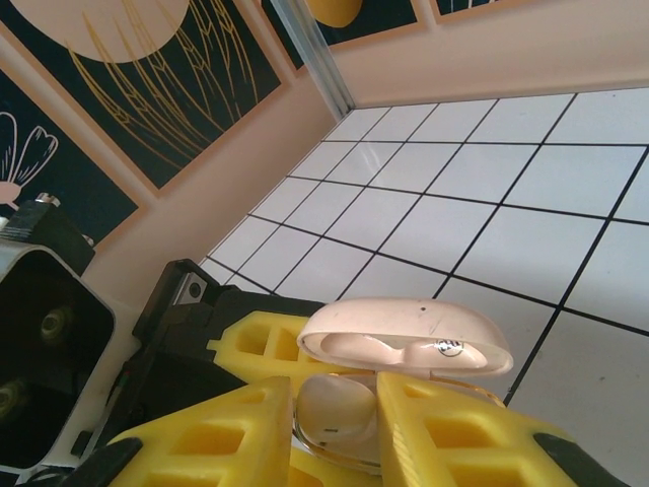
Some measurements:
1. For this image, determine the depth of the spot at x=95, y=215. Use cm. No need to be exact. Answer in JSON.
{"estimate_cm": 61}
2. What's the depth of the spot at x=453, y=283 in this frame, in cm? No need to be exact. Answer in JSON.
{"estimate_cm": 38}
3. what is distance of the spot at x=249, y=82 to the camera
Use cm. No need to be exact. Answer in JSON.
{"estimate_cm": 73}
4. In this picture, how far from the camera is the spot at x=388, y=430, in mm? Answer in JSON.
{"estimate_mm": 72}
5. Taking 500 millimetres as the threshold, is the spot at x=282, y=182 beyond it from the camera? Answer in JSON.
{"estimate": true}
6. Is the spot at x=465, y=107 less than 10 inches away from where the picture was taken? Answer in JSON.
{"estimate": false}
